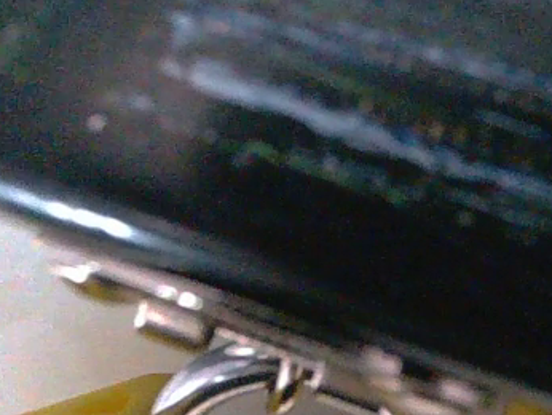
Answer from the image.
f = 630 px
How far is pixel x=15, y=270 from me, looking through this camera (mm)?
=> From where the picture was taken, pixel x=15, y=270 is about 115mm away.
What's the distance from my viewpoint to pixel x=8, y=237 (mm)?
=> The estimated depth of pixel x=8, y=237 from the camera is 117mm.
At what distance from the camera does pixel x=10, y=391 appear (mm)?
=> Looking through the camera, pixel x=10, y=391 is about 112mm away.
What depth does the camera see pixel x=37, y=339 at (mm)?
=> From the viewpoint of this photo, pixel x=37, y=339 is 113mm away.
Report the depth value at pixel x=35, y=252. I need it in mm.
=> From where the picture was taken, pixel x=35, y=252 is about 116mm away.
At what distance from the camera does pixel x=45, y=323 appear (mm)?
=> Looking through the camera, pixel x=45, y=323 is about 113mm away.
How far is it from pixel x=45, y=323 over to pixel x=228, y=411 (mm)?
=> The actual distance between pixel x=45, y=323 and pixel x=228, y=411 is close to 35mm.
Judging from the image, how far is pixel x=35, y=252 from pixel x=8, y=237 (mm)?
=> A string stretched from pixel x=35, y=252 to pixel x=8, y=237 would measure 6mm.
